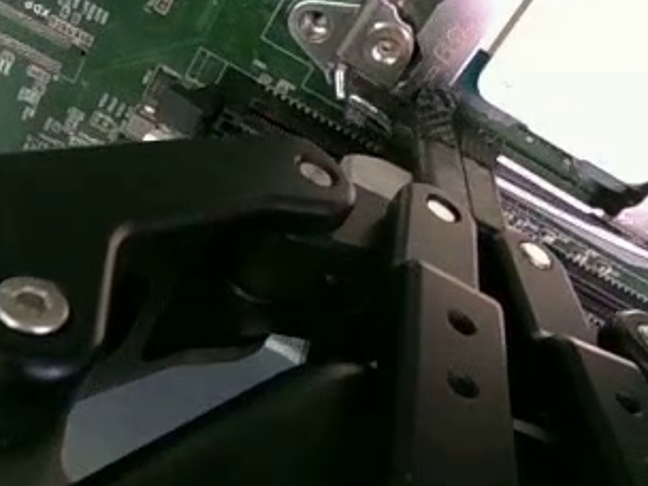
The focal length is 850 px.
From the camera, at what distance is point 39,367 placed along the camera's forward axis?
0.227 feet

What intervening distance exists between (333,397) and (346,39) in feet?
0.262

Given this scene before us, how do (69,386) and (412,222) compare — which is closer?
(69,386)

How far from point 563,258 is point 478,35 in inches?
2.14

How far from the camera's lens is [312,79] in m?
0.156

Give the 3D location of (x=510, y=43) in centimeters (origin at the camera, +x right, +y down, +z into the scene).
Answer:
(3.1, -3.4, 14.0)

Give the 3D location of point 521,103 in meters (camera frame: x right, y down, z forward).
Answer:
(0.034, -0.024, 0.145)

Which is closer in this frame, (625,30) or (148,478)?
(148,478)

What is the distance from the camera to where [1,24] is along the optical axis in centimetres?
15.7

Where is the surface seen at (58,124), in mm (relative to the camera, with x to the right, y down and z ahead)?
(-52, -23, 168)

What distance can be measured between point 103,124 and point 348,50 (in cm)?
5.2

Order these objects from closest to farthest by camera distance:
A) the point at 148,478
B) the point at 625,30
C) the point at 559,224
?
the point at 148,478
the point at 625,30
the point at 559,224

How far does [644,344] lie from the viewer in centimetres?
11.3

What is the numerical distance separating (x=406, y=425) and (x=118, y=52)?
0.108m

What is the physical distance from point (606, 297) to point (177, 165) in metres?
0.104

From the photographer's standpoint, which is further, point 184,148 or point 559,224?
point 559,224

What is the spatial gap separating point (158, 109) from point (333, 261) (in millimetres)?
54

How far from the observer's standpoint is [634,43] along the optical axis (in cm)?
13.7

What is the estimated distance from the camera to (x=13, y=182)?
86 mm

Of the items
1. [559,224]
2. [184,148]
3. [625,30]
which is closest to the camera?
[184,148]

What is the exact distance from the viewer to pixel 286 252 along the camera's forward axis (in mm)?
106

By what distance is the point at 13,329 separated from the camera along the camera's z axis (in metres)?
0.070

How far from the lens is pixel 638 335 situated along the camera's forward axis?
0.377ft
